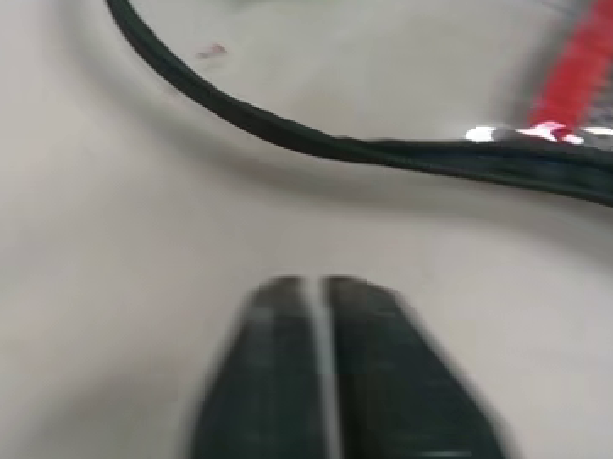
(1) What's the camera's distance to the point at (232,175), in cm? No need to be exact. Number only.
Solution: 16
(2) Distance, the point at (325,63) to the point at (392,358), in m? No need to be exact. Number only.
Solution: 0.13
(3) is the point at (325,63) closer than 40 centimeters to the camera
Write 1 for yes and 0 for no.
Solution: 1
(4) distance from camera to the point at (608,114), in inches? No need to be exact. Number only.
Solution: 7
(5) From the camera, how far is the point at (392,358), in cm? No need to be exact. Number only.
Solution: 8
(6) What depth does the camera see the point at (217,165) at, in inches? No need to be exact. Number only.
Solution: 6
